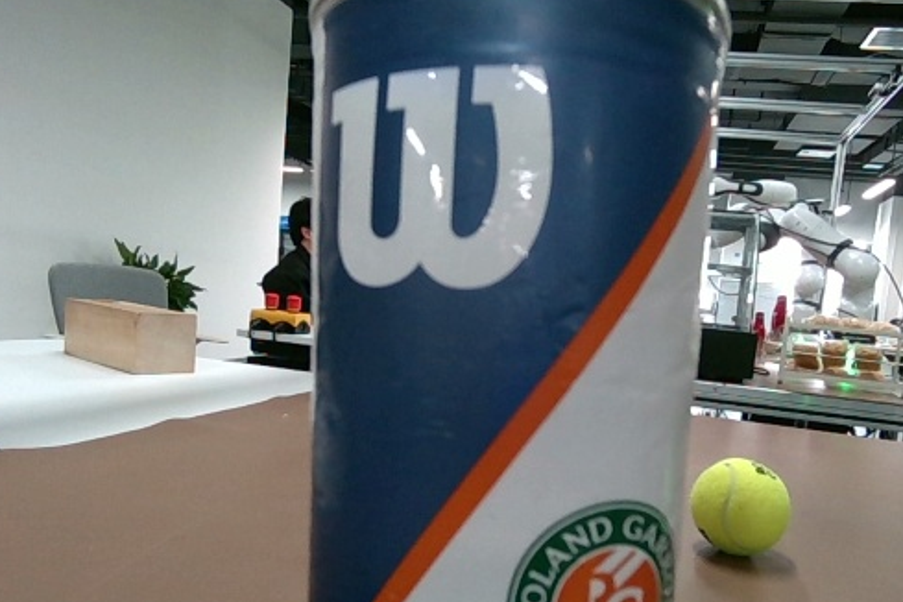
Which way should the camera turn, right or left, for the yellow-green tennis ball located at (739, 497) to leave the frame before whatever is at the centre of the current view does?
Left

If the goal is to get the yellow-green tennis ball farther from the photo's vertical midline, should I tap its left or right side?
Left

